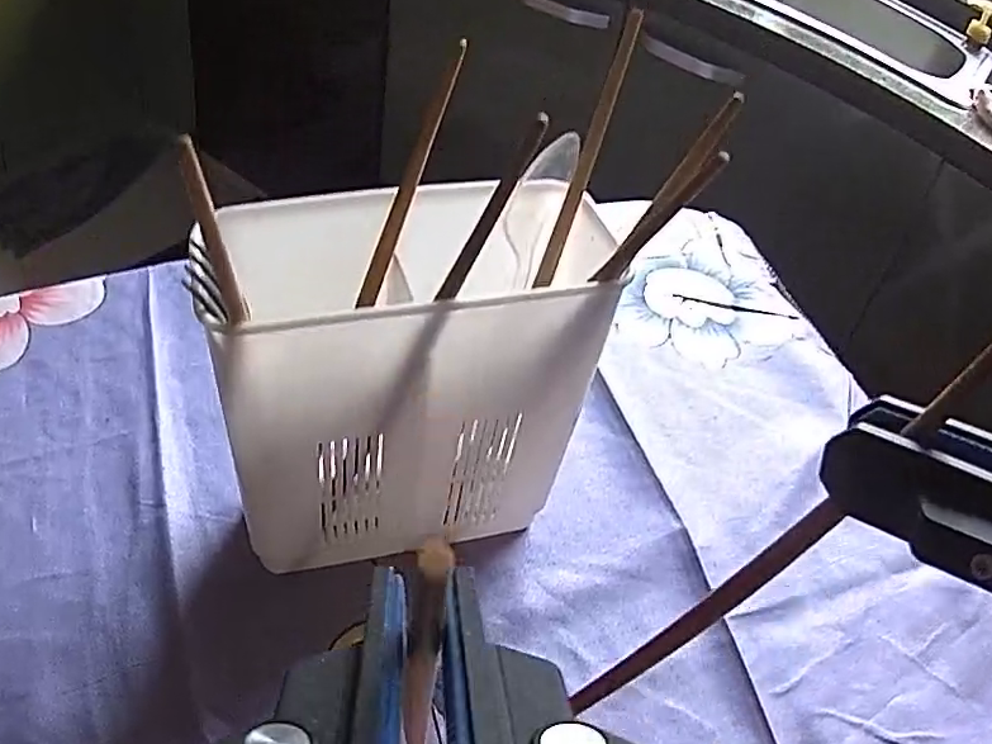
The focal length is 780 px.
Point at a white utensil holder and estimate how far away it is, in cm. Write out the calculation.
Pixel: (385, 427)
Edges: (219, 395), (606, 337)
Size in the image = √((606 - 219)² + (395 - 337)²) = 391 px
Actual size ≈ 13.4 cm
Depth = focal length · actual size / size in the image = 780 · 13.4 / 391 = 26.7 cm
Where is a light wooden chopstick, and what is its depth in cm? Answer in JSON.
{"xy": [217, 245], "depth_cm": 19.5}
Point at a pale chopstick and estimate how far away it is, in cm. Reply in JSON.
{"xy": [617, 72], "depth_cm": 25.8}
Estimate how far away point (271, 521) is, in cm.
30.9
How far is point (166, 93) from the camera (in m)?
1.727
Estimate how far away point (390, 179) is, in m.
1.325
